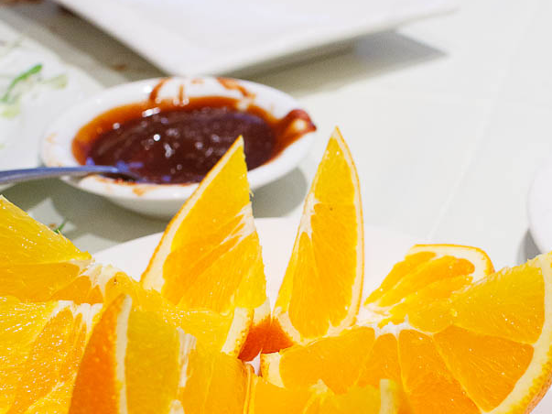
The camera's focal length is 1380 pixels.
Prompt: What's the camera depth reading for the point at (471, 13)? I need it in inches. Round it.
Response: Approximately 27 in

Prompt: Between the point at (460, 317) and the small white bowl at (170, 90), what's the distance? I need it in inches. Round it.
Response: Approximately 8 in

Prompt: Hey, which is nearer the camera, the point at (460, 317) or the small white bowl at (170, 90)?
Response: The point at (460, 317)

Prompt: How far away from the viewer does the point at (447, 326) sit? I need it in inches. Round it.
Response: Approximately 16 in

